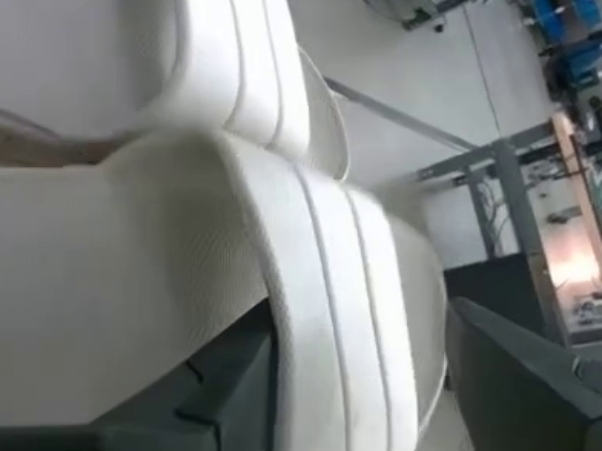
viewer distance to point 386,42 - 3027 mm
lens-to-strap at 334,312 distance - 96 mm
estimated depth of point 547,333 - 2129 mm
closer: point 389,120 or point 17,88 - point 17,88
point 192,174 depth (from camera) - 117 mm
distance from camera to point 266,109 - 150 mm
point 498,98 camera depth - 4602 mm
